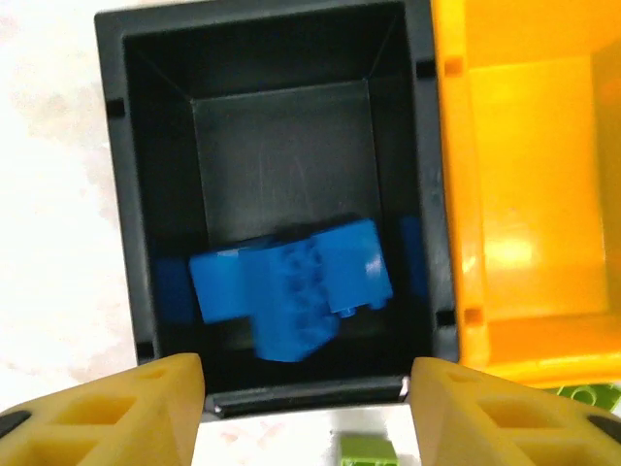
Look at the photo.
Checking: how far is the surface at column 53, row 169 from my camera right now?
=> roughly 8.5 inches
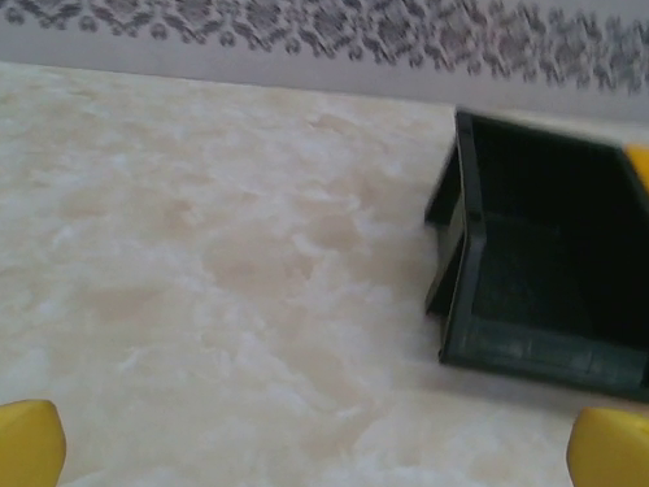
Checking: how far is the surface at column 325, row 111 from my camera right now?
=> roughly 18.9 inches
